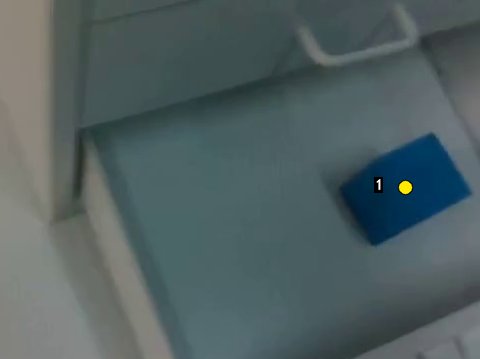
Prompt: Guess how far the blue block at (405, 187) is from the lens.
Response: ~41.5cm

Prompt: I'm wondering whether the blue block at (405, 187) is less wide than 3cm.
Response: No

